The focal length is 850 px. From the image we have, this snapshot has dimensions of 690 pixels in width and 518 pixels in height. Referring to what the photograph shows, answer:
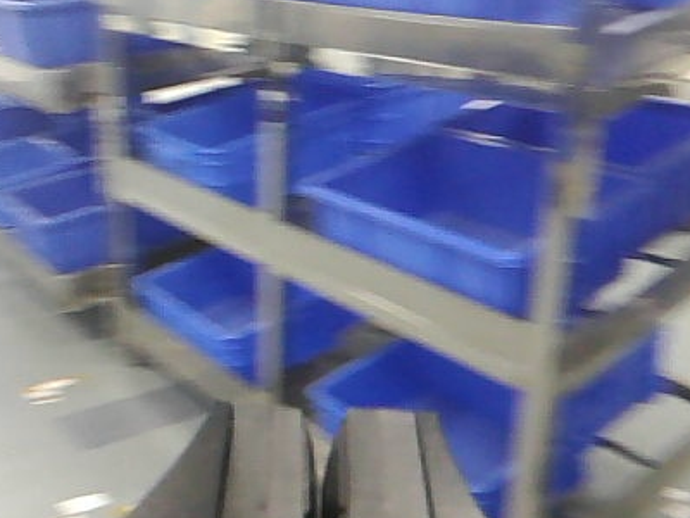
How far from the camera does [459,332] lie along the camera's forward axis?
1157 mm

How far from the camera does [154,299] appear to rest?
213.2 centimetres

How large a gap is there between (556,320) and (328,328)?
0.873 m

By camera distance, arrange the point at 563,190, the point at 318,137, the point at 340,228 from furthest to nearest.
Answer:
1. the point at 318,137
2. the point at 340,228
3. the point at 563,190

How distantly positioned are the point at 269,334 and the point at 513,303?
2.478 feet

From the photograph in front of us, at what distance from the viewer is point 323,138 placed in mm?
1591

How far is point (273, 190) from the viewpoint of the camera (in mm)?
1489

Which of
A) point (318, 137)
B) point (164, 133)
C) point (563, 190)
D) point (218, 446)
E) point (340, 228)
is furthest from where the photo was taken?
point (164, 133)

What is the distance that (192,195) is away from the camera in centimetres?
174.2

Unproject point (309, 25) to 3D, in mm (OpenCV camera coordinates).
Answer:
(-53, -340, 1257)

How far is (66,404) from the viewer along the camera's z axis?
2.178 meters

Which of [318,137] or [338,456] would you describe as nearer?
[338,456]

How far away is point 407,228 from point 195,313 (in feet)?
3.299

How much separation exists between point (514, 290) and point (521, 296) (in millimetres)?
11

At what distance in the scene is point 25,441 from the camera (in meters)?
2.009

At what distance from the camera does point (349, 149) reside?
162.0 cm

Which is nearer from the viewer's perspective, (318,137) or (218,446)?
(218,446)

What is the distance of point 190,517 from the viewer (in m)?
0.086

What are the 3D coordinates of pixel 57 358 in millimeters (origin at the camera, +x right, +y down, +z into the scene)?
(-823, 285, 2415)

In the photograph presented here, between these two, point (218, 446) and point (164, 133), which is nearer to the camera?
point (218, 446)

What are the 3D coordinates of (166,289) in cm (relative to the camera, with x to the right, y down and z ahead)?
(-45.0, 7.6, 213.5)

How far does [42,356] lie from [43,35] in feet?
2.963

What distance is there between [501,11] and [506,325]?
1.256 ft
